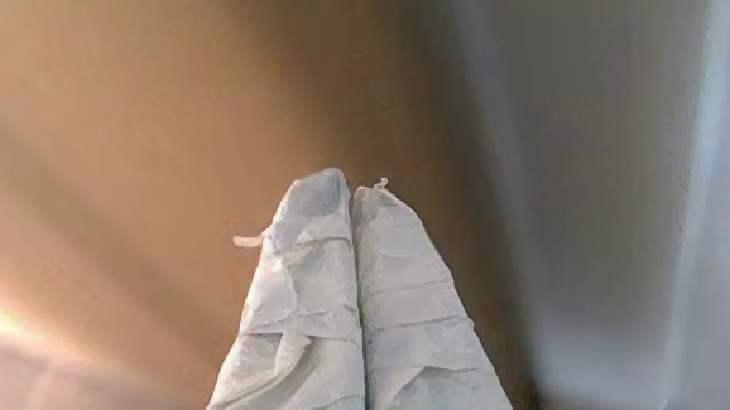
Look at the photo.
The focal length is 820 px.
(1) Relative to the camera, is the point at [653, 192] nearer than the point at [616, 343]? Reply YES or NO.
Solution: YES
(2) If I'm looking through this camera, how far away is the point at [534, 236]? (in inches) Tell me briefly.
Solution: Looks like 19.1 inches.
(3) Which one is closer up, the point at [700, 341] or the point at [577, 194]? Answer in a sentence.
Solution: The point at [577, 194] is in front.
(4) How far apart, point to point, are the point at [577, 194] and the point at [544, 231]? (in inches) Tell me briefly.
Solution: roughly 1.8 inches
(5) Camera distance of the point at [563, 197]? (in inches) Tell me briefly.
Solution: 17.5 inches.
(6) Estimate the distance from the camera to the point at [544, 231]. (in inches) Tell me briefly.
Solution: About 18.9 inches.
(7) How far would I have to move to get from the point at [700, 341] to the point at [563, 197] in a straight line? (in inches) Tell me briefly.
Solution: Approximately 7.6 inches.
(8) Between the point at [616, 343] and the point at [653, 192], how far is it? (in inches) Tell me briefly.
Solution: approx 8.2 inches
